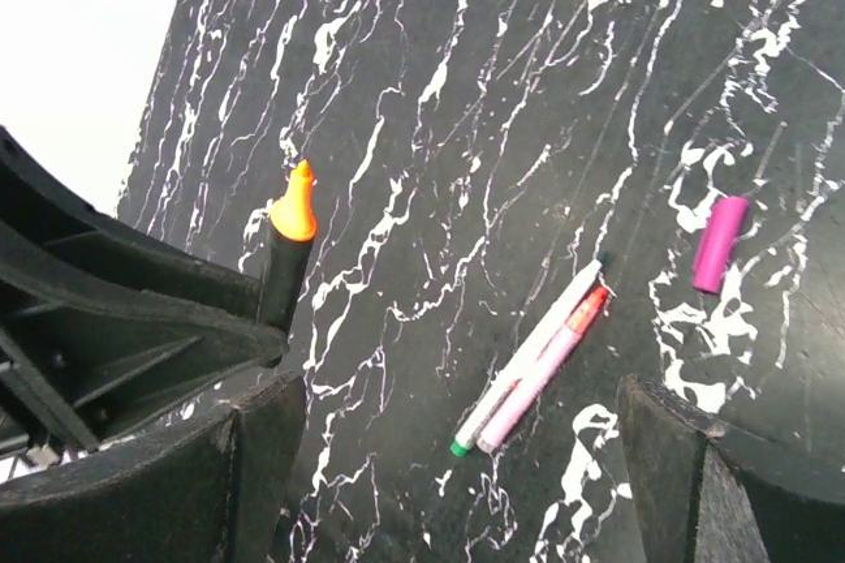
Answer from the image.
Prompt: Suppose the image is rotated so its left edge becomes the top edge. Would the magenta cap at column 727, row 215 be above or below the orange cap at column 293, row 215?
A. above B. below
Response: B

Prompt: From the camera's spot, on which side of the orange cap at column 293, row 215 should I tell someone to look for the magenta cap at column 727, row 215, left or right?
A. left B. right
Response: B

